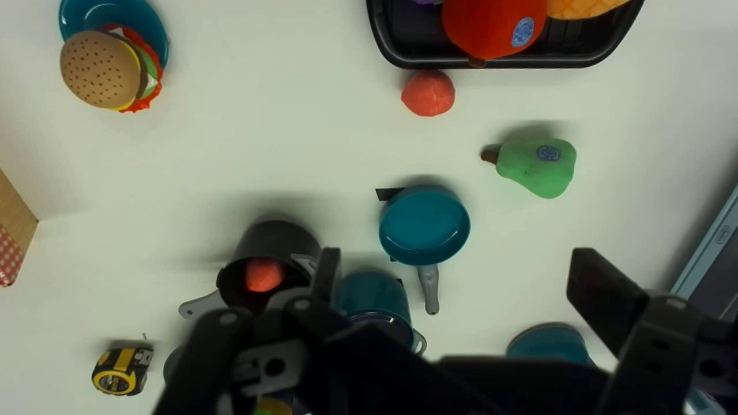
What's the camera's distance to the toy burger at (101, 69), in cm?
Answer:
37.2 cm.
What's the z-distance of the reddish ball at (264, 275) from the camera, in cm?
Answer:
51.6 cm.
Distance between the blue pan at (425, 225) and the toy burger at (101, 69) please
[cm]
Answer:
38.1 cm.
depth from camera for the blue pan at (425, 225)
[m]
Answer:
0.544 m.
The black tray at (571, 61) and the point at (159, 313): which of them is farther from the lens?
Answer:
The point at (159, 313).
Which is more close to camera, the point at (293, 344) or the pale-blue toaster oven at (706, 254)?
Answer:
The point at (293, 344).
